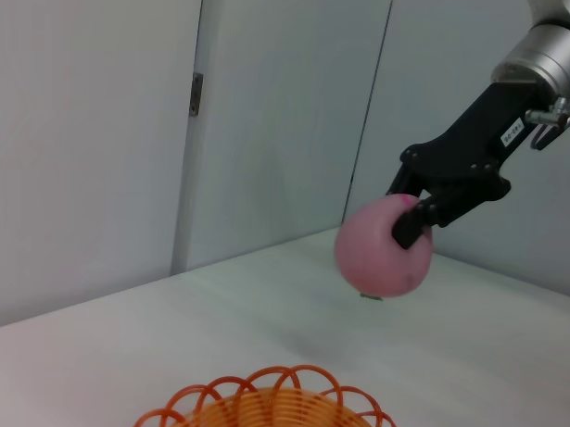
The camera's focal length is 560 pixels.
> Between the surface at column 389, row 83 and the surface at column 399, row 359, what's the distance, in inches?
19.7 in
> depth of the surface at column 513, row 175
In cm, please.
81.6 cm
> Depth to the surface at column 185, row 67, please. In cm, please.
55.6 cm
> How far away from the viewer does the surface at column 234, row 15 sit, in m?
0.587 m
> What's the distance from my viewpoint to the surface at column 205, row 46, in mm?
570 mm
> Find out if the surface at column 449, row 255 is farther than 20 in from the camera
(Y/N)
Y
